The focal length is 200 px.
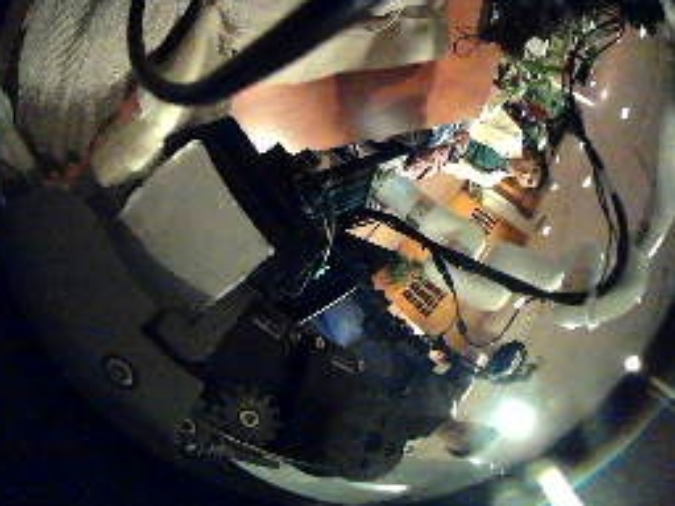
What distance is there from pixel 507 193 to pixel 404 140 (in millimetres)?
5591

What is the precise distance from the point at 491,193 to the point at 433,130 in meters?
5.43

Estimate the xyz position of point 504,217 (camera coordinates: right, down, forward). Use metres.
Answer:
(4.779, -0.459, 4.789)

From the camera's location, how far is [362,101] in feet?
0.72

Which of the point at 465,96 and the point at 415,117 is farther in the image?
the point at 465,96

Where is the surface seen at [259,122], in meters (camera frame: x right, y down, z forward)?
(-0.088, -0.129, 0.173)

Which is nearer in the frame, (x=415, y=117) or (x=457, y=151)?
(x=415, y=117)

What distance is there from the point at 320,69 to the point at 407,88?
0.19 metres

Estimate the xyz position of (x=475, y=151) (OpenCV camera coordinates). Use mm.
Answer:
(891, -540, 984)

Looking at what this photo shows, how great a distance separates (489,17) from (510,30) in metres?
0.03

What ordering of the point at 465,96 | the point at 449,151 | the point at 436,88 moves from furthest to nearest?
the point at 449,151, the point at 465,96, the point at 436,88

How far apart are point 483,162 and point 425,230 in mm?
969

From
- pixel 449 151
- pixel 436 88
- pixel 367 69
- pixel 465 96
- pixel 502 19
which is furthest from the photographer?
pixel 449 151

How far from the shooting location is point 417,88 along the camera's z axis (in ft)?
0.85

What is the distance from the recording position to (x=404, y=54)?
6.92 inches

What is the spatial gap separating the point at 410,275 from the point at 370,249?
442.0 centimetres

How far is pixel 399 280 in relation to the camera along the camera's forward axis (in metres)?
4.77

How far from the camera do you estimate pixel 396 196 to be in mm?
505

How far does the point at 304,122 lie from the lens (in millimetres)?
203

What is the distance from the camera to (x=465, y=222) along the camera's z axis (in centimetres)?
45.0

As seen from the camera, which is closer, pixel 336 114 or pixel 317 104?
pixel 317 104

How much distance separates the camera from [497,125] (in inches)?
31.72

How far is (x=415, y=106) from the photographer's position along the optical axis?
297mm
